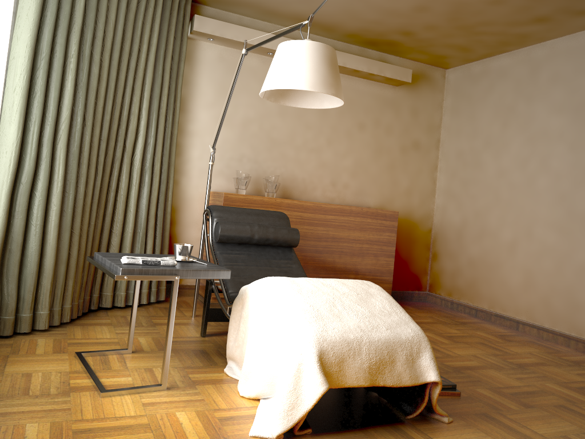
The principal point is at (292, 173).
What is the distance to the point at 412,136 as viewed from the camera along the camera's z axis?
5243mm

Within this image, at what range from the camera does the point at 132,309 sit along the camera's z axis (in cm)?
264

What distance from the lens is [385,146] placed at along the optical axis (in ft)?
16.7

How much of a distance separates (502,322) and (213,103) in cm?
315

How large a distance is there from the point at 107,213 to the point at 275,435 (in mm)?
2112

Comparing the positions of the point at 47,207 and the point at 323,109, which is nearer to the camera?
the point at 47,207

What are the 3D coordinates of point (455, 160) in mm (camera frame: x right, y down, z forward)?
(1667, -140, 5157)

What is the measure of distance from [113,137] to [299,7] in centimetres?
185

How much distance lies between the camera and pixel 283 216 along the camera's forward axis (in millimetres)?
3532

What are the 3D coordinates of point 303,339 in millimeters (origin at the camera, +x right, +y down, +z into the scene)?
(43, 632, 1932)

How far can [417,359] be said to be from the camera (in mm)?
2075

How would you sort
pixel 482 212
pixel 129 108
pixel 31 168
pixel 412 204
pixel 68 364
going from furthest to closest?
pixel 412 204
pixel 482 212
pixel 129 108
pixel 31 168
pixel 68 364

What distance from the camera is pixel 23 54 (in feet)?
8.65

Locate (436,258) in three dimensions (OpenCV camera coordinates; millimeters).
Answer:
(1493, 879, 5244)

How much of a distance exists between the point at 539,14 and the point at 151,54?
2904 mm

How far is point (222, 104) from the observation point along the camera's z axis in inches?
173

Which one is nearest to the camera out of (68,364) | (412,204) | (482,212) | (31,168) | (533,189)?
(68,364)

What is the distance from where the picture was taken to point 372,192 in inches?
198

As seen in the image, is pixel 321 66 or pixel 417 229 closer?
pixel 321 66

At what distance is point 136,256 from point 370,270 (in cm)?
260

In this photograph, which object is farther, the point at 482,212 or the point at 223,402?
the point at 482,212

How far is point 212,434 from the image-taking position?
1827 mm

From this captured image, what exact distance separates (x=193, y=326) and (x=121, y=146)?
4.29 feet
